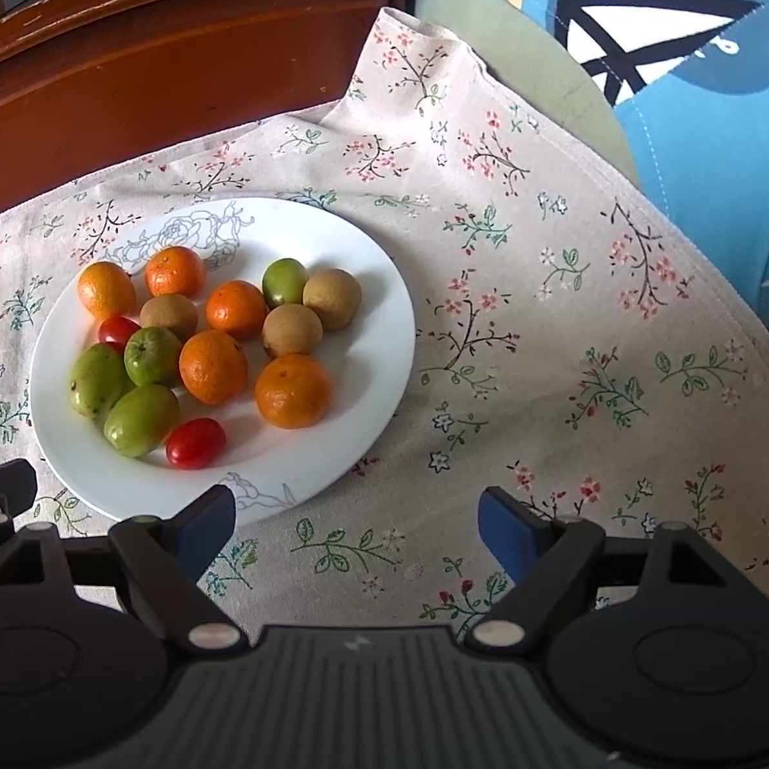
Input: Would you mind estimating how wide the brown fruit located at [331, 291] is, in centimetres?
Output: I'd say 2.5 cm.
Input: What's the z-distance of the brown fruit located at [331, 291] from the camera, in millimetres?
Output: Roughly 223 mm from the viewpoint.
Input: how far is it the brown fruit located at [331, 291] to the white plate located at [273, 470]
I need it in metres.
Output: It comes to 0.086 m.
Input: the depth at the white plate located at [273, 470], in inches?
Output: I'd estimate 7.6 in.
